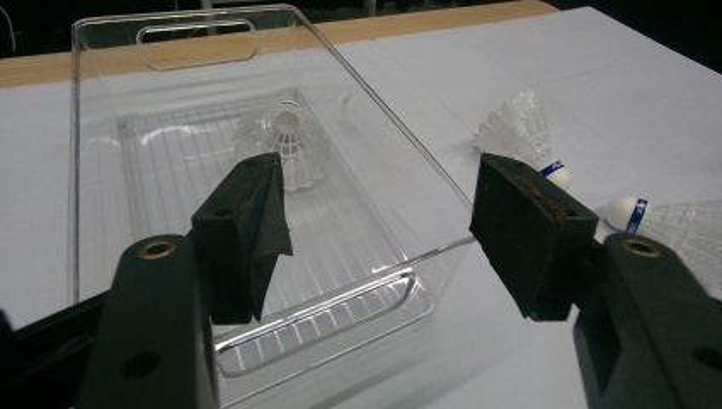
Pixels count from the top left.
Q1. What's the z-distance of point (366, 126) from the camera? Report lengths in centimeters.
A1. From where the picture was taken, point (366, 126) is about 24.4 cm away.

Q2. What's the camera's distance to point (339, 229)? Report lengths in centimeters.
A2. The distance between the lens and point (339, 229) is 24.8 cm.

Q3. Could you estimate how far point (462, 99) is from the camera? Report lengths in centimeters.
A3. Seen from the camera, point (462, 99) lies at a depth of 37.4 cm.

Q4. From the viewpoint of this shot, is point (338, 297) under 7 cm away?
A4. no

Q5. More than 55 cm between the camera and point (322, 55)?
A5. no

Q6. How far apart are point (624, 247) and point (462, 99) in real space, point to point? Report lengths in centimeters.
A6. The straight-line distance between point (624, 247) and point (462, 99) is 32.7 cm.

